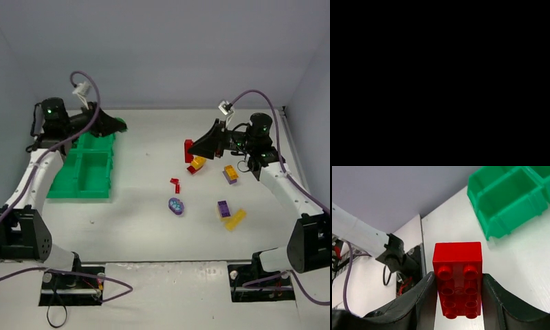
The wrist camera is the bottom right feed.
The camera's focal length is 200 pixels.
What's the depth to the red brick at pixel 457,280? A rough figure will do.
Somewhere near 13cm.
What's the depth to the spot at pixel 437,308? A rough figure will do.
Somewhere near 53cm.
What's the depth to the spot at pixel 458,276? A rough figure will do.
Somewhere near 13cm.
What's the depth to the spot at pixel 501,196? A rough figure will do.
Somewhere near 55cm.
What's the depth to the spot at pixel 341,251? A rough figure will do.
Somewhere near 121cm.
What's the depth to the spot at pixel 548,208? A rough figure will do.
Somewhere near 47cm.
